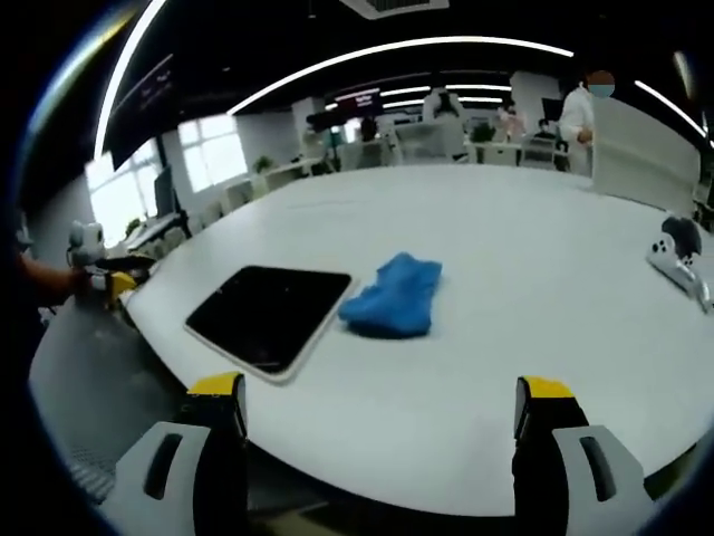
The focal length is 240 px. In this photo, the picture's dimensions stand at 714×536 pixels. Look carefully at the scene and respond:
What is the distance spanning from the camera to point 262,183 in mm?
3507

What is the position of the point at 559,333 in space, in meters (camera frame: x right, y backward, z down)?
(0.180, -0.162, 0.058)

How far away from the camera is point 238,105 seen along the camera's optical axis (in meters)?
3.836

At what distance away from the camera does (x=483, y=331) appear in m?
0.192

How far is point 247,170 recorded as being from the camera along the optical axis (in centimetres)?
463.5

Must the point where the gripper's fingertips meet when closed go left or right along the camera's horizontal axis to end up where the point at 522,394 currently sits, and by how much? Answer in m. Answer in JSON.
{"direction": "right", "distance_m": 0.057}

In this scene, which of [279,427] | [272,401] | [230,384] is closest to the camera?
[230,384]

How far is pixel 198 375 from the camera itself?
0.188 metres

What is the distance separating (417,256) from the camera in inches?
12.71

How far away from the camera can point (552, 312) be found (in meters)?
0.186

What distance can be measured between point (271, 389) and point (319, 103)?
278.57 inches

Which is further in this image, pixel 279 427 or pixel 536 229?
pixel 536 229

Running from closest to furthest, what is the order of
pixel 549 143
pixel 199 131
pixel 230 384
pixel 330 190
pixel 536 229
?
1. pixel 230 384
2. pixel 536 229
3. pixel 330 190
4. pixel 549 143
5. pixel 199 131

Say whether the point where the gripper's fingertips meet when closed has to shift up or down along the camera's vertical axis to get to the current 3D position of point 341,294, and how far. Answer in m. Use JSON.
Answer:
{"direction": "up", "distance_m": 0.030}

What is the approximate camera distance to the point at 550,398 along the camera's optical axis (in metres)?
0.064

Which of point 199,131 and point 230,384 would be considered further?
point 199,131

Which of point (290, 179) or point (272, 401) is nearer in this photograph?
point (272, 401)

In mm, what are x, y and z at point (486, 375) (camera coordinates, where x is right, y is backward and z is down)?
(92, -154, 81)

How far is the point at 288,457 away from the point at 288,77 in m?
5.703

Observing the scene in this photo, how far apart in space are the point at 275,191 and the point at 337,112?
2.301m

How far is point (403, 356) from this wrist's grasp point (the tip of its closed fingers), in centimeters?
6.5

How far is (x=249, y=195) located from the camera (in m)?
4.123

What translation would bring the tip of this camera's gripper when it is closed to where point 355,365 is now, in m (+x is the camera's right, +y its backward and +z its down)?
(-0.023, -0.061, 0.024)

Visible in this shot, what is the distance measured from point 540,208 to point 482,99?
627.2 centimetres

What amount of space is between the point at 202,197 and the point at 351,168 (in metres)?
3.652

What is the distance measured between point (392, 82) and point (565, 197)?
20.770 feet

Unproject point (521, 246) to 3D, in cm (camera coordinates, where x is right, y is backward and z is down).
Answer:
(22.8, -29.8, -3.9)
